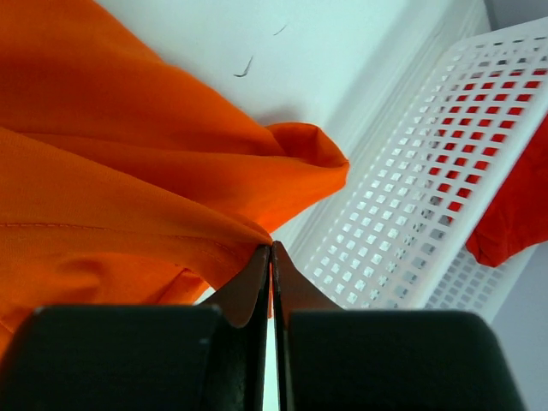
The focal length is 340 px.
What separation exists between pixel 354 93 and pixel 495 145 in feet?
0.323

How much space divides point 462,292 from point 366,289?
25.4cm

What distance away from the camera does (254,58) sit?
7.27 inches

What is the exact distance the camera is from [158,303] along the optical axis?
180 mm

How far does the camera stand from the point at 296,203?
189 mm

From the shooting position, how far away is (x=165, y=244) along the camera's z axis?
0.152 metres

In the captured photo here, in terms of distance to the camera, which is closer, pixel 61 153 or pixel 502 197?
pixel 61 153

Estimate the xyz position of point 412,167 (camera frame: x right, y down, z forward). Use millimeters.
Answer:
(104, -29, 254)

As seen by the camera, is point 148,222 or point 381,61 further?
point 381,61

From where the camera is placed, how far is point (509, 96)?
0.220 meters

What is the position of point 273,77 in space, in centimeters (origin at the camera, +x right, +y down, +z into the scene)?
(-0.1, -7.5, 19.7)

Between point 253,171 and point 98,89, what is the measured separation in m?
0.076

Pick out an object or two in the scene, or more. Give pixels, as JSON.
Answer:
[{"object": "orange cloth", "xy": [111, 171]}]

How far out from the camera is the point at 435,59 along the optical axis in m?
0.290

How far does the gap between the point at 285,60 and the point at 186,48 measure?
0.205 feet

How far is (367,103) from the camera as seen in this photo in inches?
10.16

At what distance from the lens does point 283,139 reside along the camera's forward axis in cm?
19.6

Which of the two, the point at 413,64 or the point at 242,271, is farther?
the point at 413,64
